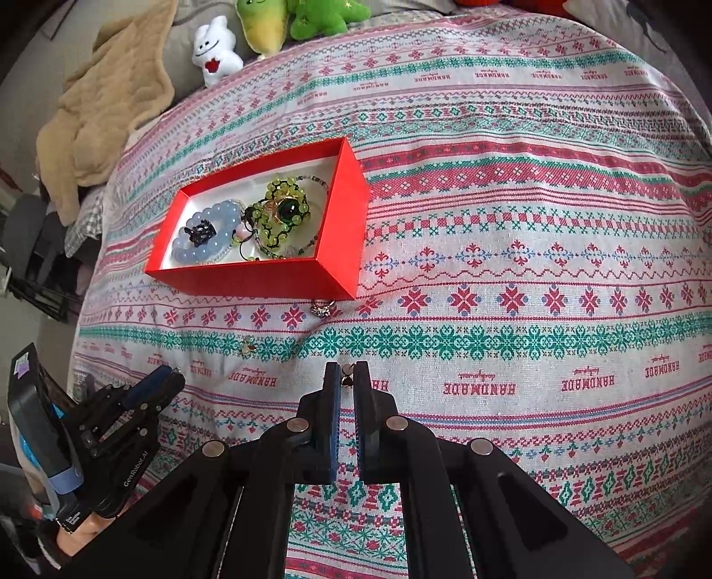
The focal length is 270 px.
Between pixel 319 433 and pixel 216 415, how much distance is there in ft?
0.485

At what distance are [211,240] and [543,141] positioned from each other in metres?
0.283

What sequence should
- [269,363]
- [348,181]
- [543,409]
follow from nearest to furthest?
[543,409] → [348,181] → [269,363]

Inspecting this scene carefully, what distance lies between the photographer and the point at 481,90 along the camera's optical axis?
0.198 metres

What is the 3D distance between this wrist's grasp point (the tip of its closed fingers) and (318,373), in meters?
0.037

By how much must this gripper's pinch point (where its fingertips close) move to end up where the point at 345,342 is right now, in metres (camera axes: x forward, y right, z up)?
(0.033, -0.003, 0.011)

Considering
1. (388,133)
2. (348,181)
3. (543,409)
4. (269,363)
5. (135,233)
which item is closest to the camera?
(543,409)

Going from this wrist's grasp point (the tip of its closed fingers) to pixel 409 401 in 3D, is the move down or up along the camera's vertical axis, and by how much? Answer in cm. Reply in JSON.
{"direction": "down", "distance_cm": 1.8}

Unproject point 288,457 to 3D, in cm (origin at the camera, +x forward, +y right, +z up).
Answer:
(6.2, -1.6, -4.1)

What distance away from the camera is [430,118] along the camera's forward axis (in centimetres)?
20.6

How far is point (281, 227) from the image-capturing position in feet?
0.548

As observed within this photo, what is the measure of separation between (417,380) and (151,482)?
0.268 metres

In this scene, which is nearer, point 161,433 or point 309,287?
point 309,287

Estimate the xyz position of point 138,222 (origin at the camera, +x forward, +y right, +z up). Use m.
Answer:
(0.337, -0.345, 0.129)

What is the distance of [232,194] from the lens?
205 millimetres

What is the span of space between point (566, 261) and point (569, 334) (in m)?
0.046

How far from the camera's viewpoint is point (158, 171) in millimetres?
376

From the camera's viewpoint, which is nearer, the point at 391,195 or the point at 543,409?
the point at 543,409

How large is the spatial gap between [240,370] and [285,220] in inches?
4.34

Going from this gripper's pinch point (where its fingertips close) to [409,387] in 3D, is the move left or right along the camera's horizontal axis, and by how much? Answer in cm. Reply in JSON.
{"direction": "right", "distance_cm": 3.2}

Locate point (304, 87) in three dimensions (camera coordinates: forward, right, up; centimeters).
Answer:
(26.7, -5.6, 27.1)

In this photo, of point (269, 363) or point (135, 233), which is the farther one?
point (135, 233)

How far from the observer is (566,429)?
104 millimetres

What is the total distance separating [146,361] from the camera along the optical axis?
22.8 cm

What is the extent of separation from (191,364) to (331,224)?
17.6cm

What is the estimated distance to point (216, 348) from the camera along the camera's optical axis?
0.658 feet

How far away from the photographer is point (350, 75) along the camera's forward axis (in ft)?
0.824
